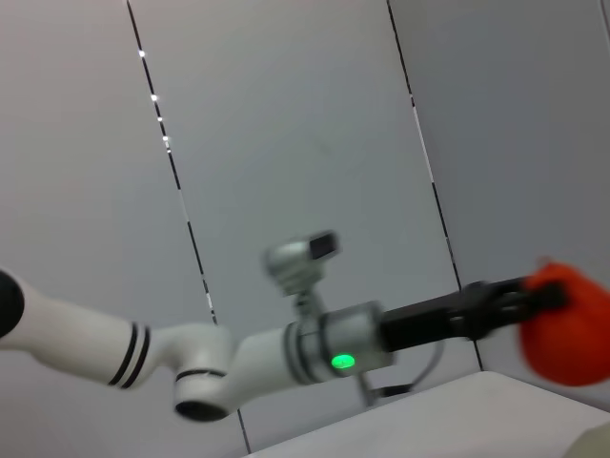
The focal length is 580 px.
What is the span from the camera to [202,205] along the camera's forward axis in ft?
2.837

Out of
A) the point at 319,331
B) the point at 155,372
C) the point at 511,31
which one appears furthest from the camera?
the point at 155,372

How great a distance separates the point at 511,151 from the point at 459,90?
129 millimetres

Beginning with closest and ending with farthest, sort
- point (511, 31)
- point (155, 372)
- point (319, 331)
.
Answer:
point (319, 331) < point (511, 31) < point (155, 372)

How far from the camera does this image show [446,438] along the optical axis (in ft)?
2.481

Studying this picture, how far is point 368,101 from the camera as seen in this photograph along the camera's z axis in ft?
3.072

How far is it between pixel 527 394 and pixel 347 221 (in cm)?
36.4

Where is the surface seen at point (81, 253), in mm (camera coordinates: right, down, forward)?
(-323, 32, 816)

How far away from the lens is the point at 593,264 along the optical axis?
2.223 feet

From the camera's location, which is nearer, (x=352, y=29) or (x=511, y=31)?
(x=511, y=31)

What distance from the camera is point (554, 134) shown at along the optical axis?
68.0 centimetres

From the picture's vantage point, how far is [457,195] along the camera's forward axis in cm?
91.0

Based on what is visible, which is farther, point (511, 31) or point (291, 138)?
point (291, 138)

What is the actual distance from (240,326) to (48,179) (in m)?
0.344

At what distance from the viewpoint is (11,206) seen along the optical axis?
79.2 centimetres

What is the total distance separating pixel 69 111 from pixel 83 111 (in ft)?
0.061

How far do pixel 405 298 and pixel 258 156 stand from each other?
333mm

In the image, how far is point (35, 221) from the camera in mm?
800

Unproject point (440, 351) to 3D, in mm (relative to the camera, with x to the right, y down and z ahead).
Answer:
(216, 203, 969)

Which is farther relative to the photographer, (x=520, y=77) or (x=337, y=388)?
(x=337, y=388)

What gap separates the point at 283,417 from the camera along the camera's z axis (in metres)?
0.898

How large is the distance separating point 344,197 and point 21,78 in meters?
0.493

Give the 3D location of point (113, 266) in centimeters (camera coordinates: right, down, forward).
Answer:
(-28.2, 5.2, 82.8)
